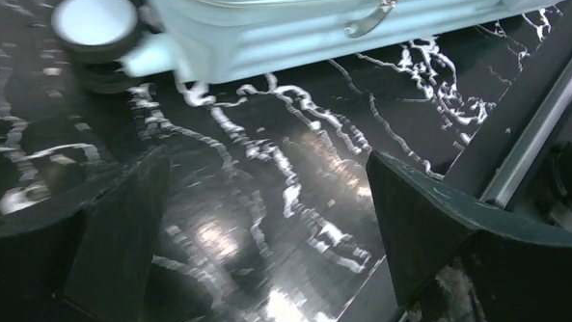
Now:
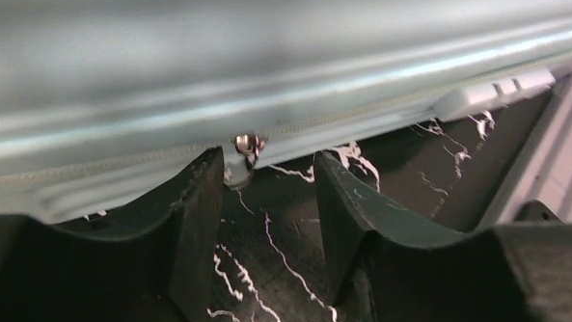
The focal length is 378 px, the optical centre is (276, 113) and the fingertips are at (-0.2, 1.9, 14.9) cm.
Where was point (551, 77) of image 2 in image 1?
out of view
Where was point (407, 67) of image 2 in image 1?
out of view
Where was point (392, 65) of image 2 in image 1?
out of view
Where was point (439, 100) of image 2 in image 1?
out of view
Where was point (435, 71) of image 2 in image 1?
out of view
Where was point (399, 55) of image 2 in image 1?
out of view
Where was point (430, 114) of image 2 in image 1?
[498, 10]
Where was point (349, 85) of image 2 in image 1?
out of view
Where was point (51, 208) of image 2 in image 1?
[236, 57]
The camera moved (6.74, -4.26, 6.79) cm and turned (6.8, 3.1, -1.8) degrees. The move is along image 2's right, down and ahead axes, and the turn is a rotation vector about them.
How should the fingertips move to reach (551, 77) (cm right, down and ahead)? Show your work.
In image 1: out of view, so can't triangulate
Depth ≈ 24.2 cm
Right of the camera ≈ 17.9 cm
Down from the camera ≈ -2.3 cm
Offset = (right, down, depth) − fingertips = (17.9, -2.3, 24.2) − (-0.2, 1.9, 14.9) = (18.1, -4.2, 9.3) cm
If I closed now, would that point be between the fingertips? no
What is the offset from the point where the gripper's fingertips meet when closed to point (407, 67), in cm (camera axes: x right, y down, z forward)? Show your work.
In image 1: out of view, so can't triangulate
Depth ≈ 14.4 cm
Right of the camera = (x − centre x) × depth ÷ focal length = (407 − 276) × 14.4 ÷ 378 = 5.0 cm
Down from the camera = (y − centre y) × depth ÷ focal length = (67 − 113) × 14.4 ÷ 378 = -1.8 cm
Offset = (right, down, depth) − fingertips = (5.0, -1.8, 14.4) − (-0.2, 1.9, 14.9) = (5.2, -3.7, -0.5) cm
If I closed now, would that point be between the fingertips? no
